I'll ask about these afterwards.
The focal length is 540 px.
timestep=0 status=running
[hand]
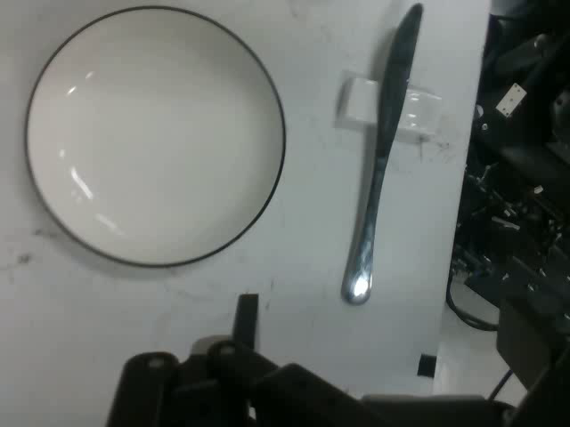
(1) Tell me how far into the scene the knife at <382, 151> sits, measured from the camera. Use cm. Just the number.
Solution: 41.2
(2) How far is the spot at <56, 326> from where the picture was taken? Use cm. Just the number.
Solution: 40.5
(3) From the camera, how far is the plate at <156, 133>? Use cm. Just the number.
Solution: 39.9
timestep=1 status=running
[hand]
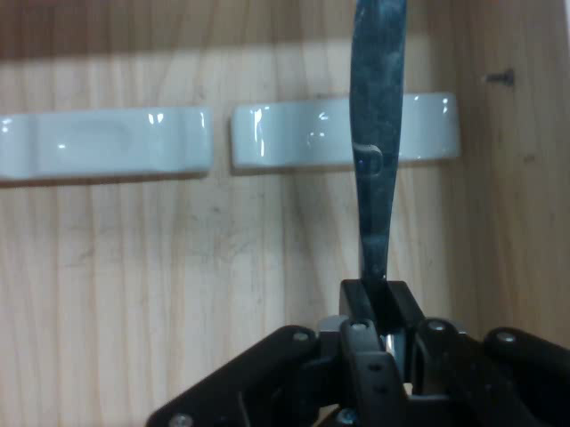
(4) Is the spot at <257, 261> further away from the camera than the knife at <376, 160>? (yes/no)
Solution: yes
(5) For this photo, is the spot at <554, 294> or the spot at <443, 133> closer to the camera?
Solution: spot at <554, 294>
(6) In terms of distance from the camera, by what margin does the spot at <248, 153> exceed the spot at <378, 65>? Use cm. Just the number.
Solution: 11.2
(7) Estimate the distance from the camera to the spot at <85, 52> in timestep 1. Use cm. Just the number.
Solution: 29.3
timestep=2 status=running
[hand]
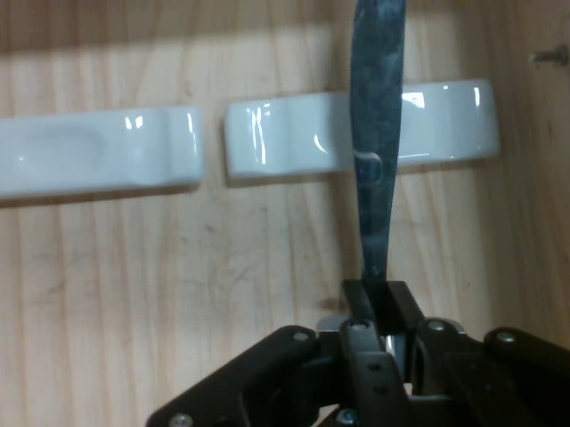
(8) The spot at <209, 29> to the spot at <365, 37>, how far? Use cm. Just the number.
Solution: 9.5
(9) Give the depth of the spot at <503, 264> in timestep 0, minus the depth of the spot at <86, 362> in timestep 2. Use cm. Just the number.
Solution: 58.0
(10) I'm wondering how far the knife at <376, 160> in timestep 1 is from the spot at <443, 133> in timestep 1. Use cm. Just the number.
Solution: 12.2
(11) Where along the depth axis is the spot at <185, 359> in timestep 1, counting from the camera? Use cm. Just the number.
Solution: 27.9
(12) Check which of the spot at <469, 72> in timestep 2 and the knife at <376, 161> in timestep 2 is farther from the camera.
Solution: spot at <469, 72> in timestep 2
